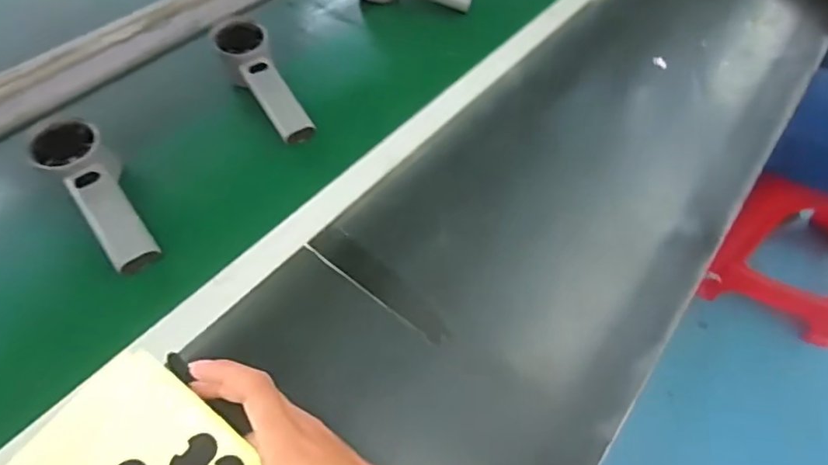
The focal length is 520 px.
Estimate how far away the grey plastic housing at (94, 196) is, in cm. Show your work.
Opposite edges: (46, 124), (154, 260)
Real size ≈ 15.4 cm
Size in pixels = √((154 - 46)² + (260 - 124)²) = 174 px
Distance = focal length · real size / size in pixels = 520 · 15.4 / 174 = 46.0 cm
